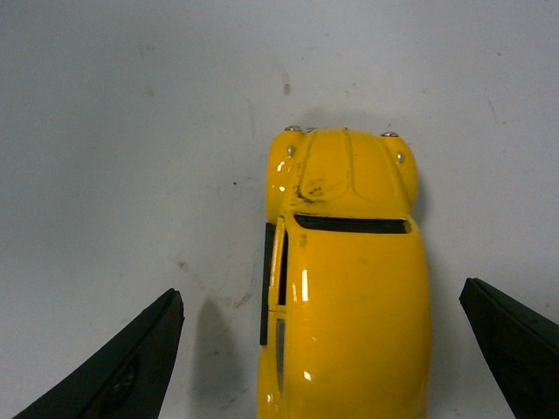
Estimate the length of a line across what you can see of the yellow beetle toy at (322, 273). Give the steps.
Real size ≈ 4.8 cm
Edge pixels: (263, 272), (428, 277)
Apparent size = √((428 - 263)² + (277 - 272)²) = 165 px
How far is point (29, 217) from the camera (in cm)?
12.2
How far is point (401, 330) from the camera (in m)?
0.081
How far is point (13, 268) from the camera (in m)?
0.116
